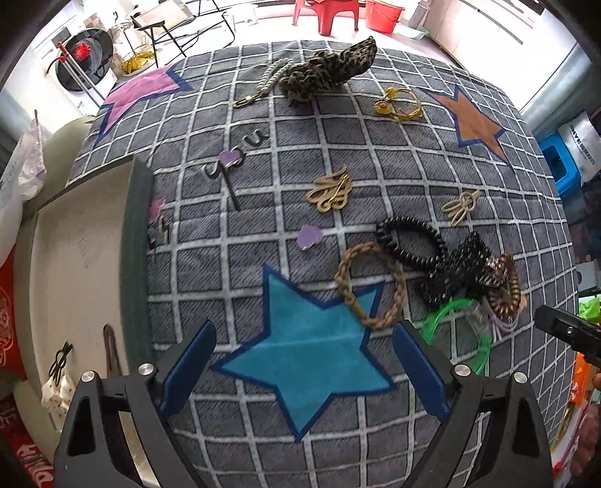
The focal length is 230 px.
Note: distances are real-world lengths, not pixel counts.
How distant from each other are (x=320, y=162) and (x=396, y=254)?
0.097 m

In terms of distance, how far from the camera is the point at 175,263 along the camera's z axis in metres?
0.163

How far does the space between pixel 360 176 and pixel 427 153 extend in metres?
0.084

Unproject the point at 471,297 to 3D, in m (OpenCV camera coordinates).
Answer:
(0.144, 0.035, 0.158)

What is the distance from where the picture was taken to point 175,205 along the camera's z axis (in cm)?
17.4

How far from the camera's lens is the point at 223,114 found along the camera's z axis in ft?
0.641

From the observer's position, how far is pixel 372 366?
0.151 meters

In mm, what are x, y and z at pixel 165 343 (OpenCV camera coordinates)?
(-108, 68, 150)

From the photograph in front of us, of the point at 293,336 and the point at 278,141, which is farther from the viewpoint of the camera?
the point at 278,141

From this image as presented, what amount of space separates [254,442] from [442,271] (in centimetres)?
19.9

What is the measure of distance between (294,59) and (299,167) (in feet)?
0.622

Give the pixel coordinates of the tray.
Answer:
[75, 262]

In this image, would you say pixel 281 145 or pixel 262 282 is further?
pixel 281 145

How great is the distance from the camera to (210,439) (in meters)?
0.133

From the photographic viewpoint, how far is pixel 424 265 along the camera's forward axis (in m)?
0.158

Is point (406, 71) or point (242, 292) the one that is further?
point (406, 71)

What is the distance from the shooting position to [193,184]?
0.178m

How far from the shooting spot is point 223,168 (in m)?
0.181
